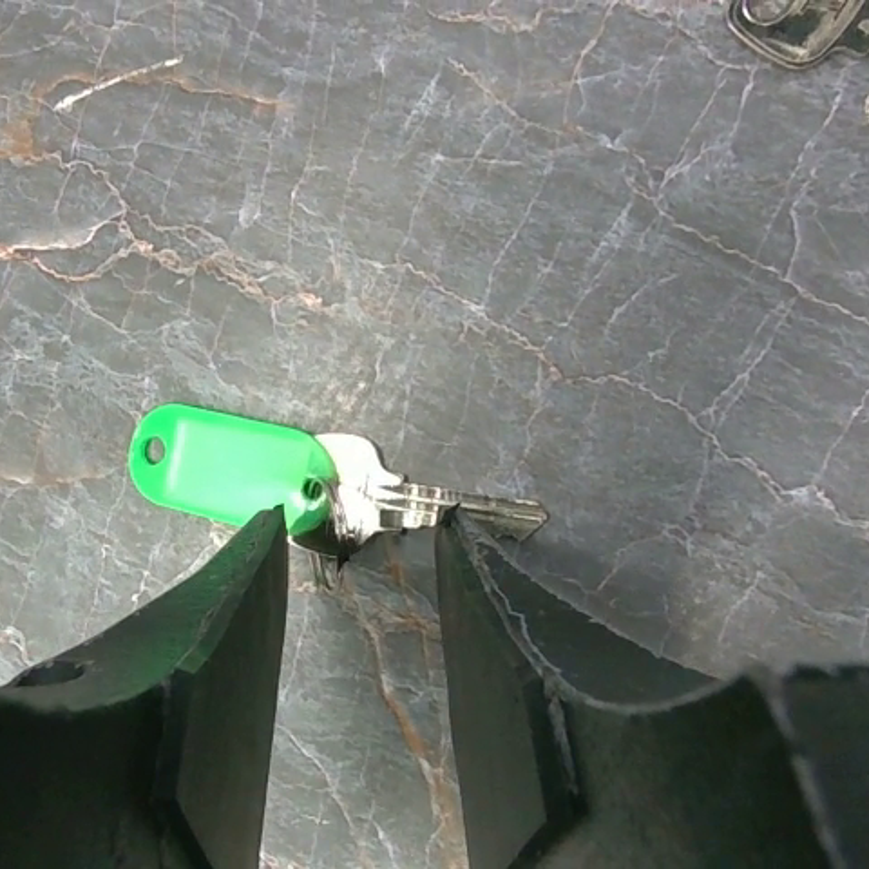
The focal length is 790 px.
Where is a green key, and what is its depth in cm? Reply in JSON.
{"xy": [221, 466], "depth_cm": 16.4}
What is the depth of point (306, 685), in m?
0.161
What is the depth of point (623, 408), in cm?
14.6
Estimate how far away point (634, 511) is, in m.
0.145
